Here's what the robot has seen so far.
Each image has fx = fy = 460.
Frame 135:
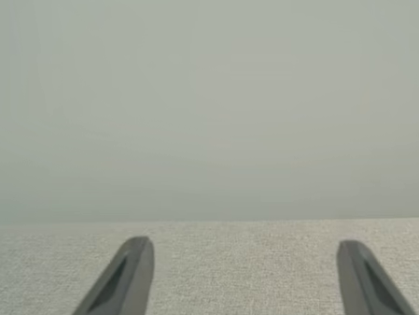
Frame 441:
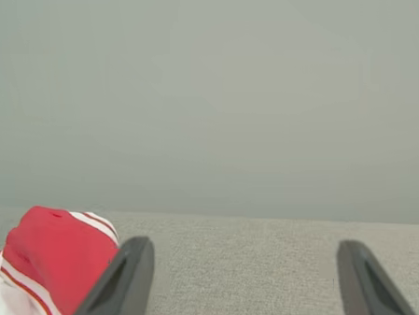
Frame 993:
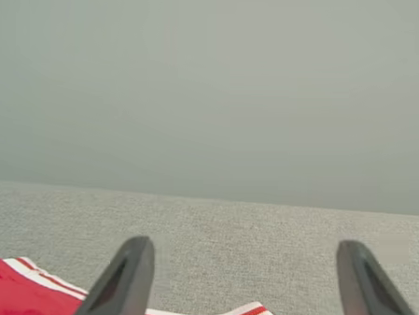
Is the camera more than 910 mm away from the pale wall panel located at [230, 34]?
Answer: No.
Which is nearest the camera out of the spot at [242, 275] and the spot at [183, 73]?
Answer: The spot at [242, 275] is closer.
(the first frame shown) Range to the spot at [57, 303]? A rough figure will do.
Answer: The spot at [57, 303] sits about 366 mm away.
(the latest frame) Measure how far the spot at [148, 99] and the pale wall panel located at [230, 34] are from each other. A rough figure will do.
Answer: About 135 mm apart.
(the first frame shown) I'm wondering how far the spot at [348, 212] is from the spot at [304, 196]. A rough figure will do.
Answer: Somewhere around 75 mm.
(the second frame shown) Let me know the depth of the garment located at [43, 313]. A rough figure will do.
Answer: 307 mm.
